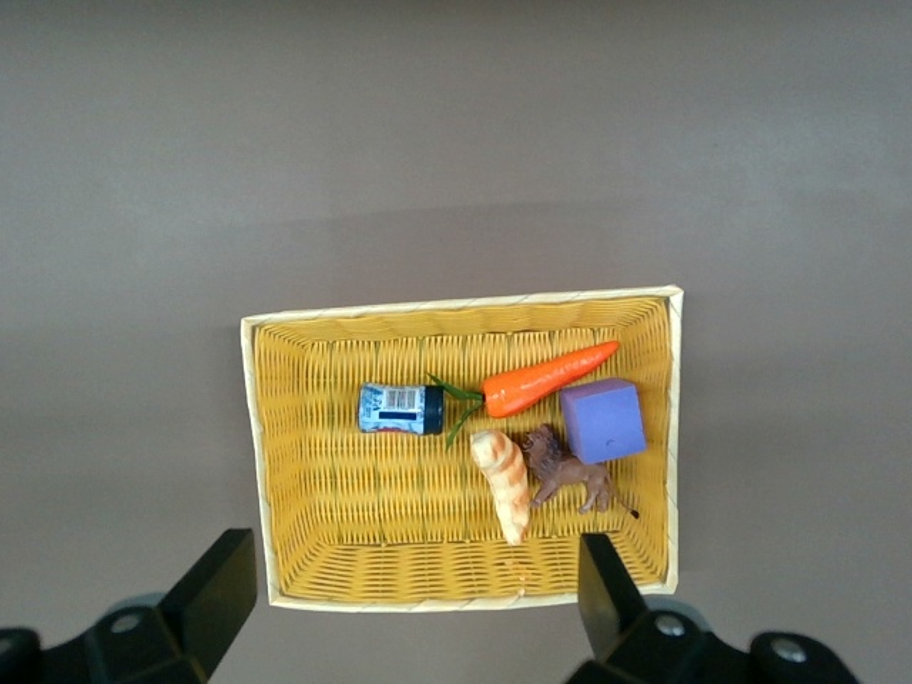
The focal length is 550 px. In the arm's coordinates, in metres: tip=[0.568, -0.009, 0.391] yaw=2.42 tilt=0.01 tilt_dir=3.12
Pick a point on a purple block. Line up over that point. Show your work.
Purple block: pixel (603, 419)
Going straight down, the gripper lands at: (441, 363)
Offset right in the image ≈ 0.144 m
Offset up in the image ≈ -0.044 m
Image right, in the arm's axes = (cos(yaw), sin(yaw)) = (cos(2.42), sin(2.42)) = (-0.751, 0.661)
Image up, in the arm's axes = (-sin(yaw), cos(yaw)) = (-0.661, -0.751)
Move = offset right × image right + offset up × image up = 0.144 × (-0.751, 0.661) + (-0.044) × (-0.661, -0.751) = (-0.079, 0.128) m
Target = tip + move = (0.568, -0.009) + (-0.079, 0.128) = (0.489, 0.119) m
Distance to move = √((-0.079)² + 0.128²) = 0.150 m
Already lined up (within 0.02 m)? 0.150 ≥ 0.02, so no
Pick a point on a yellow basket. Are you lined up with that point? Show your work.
Yellow basket: pixel (381, 520)
Going straight down, the gripper lands at: (441, 363)
Offset right in the image ≈ -0.063 m
Offset up in the image ≈ -0.161 m
Image right, in the arm's axes = (cos(yaw), sin(yaw)) = (cos(2.42), sin(2.42)) = (-0.751, 0.661)
Image up, in the arm's axes = (-sin(yaw), cos(yaw)) = (-0.661, -0.751)
Move = offset right × image right + offset up × image up = -0.063 × (-0.751, 0.661) + (-0.161) × (-0.661, -0.751) = (0.154, 0.079) m
Target = tip + move = (0.568, -0.009) + (0.154, 0.079) = (0.722, 0.070) m
Distance to move = √(0.154² + 0.079²) = 0.173 m
Lined up (within 0.02 m)? 0.173 ≥ 0.02, so no
